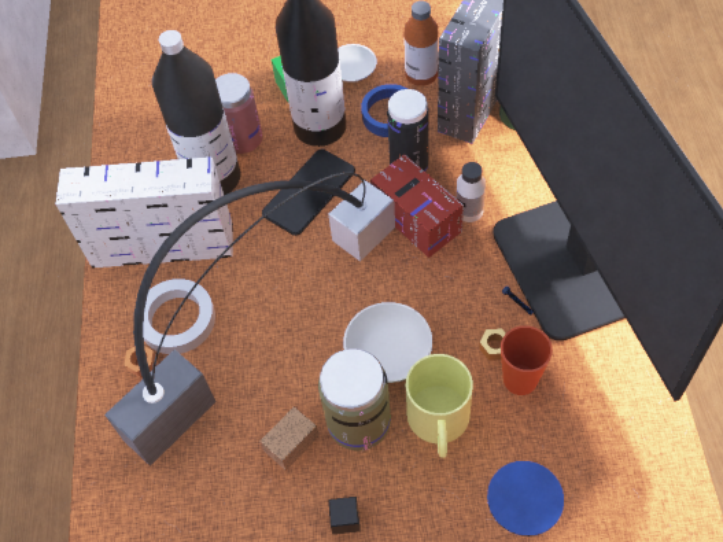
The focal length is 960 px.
**Question:** Estimate, in the real 3D scene, the distance from the mug near [439, 394] to pixel [553, 264]. Measure in m. Roughly is fine. Number only.
**Answer:** 0.3

**Question:** Work out how far pixel [605, 260] is from the camera's viewpoint. Measure in m. Roughly is fine. Number only.
**Answer:** 1.3

**Question:** Can you measure the jar near [409, 126] to the bowl near [390, 336]? Measure in m. Roughly is fine. Number only.
**Answer:** 0.3

